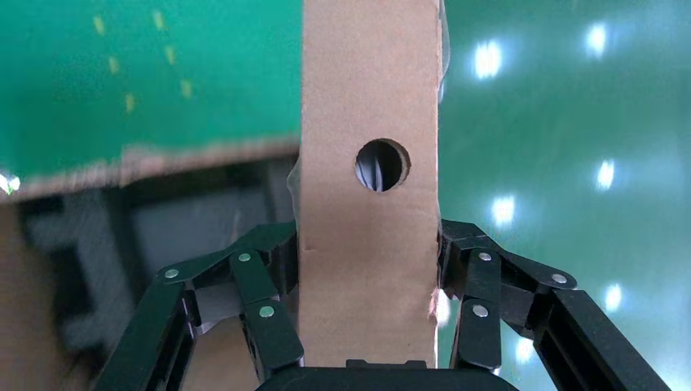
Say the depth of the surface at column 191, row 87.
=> About 20.8 inches
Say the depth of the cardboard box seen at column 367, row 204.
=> About 5.0 inches
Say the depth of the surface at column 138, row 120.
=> About 20.1 inches
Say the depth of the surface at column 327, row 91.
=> About 5.0 inches
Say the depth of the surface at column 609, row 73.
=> About 24.0 inches
